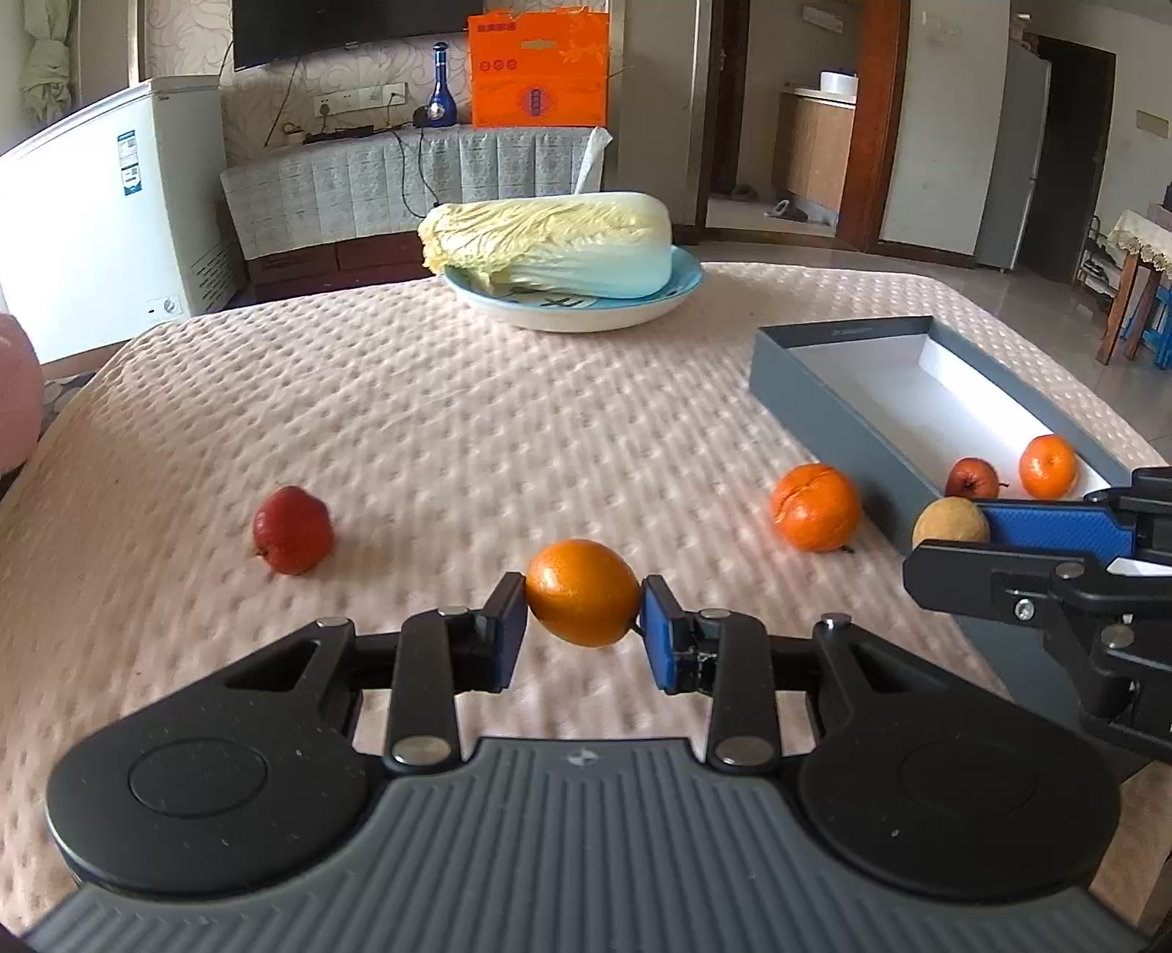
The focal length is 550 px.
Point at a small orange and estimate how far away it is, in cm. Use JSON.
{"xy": [579, 587], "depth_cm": 14.1}
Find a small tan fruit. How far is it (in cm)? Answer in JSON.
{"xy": [954, 517], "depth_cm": 12.3}
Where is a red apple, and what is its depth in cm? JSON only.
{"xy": [974, 478], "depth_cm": 22.3}
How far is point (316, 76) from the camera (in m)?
1.451
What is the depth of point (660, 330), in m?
0.391
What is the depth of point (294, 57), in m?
1.342
